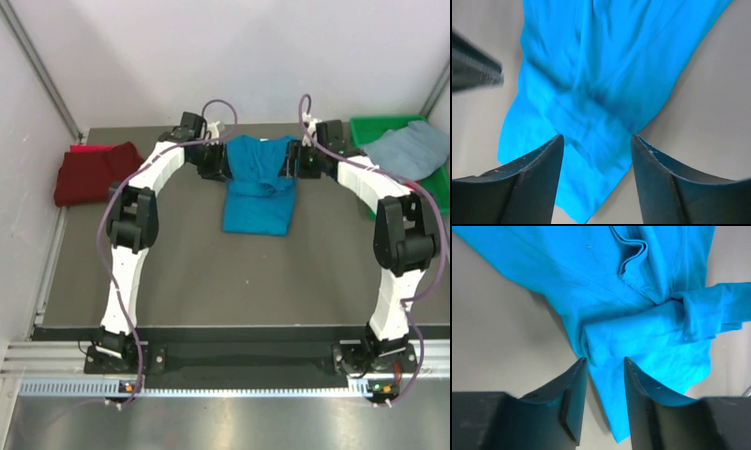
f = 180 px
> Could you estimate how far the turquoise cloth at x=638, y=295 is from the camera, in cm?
19.1
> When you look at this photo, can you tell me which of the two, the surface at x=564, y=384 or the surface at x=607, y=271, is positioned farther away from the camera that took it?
surface at x=607, y=271
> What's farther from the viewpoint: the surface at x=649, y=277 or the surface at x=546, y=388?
surface at x=649, y=277
